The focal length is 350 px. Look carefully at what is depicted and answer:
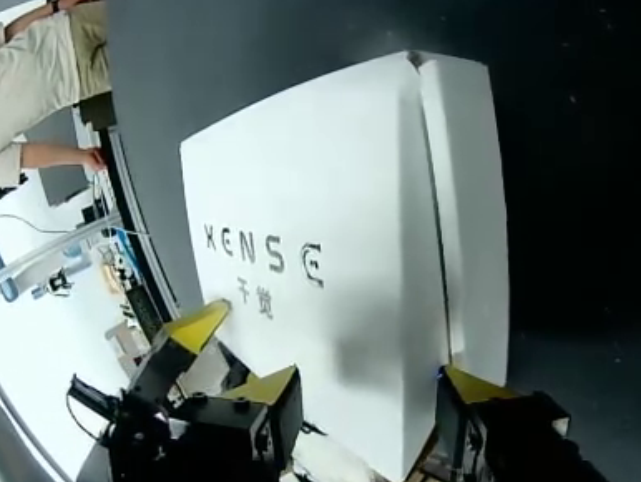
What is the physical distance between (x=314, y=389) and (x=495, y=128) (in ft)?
0.415

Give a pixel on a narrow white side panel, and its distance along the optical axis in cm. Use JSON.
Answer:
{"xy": [469, 216], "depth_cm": 9.1}

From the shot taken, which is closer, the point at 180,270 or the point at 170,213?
the point at 170,213

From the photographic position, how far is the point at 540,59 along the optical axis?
0.082 metres

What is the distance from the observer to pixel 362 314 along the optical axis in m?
0.107

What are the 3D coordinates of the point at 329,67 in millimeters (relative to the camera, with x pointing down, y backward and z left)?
(-81, -150, -2)

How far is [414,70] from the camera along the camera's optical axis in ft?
0.260

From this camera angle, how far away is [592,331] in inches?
3.81

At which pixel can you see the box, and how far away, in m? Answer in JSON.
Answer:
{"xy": [337, 181], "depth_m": 0.103}

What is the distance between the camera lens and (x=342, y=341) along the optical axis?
0.118 m

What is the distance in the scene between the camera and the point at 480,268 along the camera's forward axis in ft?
0.320

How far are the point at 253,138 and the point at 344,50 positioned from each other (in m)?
0.057

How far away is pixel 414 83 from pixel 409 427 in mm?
109

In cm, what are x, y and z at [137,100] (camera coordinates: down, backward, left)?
(-20.1, -43.2, 27.4)

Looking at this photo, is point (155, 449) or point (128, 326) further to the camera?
point (128, 326)

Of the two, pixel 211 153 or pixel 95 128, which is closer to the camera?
pixel 211 153

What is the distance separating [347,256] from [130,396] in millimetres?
159

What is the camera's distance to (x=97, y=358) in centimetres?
268.2

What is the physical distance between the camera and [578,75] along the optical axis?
75 mm
